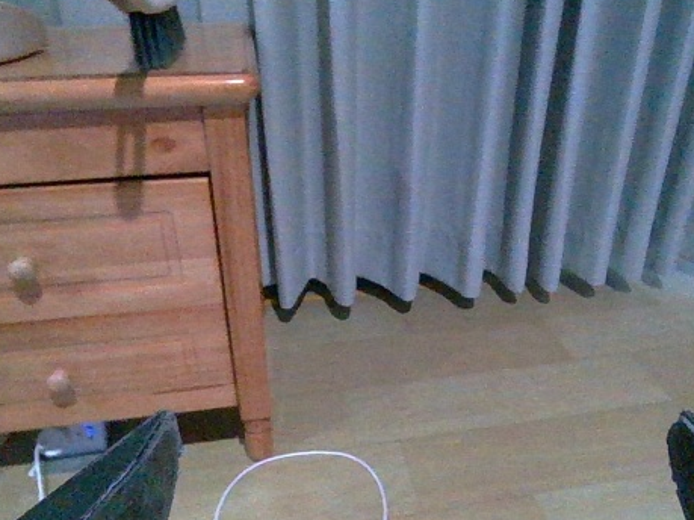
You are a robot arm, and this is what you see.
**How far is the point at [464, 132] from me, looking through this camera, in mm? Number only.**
957

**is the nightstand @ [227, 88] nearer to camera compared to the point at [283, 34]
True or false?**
True.

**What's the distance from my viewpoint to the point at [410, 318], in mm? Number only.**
1139

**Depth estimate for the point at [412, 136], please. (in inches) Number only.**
36.3

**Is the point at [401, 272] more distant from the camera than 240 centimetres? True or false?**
False.

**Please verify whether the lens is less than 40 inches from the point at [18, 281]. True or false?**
True.

